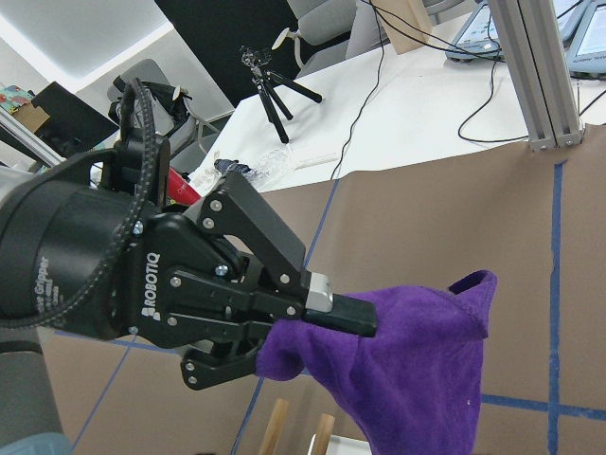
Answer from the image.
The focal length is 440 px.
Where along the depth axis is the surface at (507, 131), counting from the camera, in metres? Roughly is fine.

I'd estimate 0.87 metres.

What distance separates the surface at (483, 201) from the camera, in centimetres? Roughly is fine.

The camera is 66 centimetres from the surface at (483, 201).

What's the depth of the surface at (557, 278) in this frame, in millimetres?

524 millimetres.

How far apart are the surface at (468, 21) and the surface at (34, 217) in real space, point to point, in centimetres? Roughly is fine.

About 122 centimetres.

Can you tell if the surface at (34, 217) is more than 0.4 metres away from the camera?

No.

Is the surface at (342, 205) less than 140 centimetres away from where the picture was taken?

Yes.

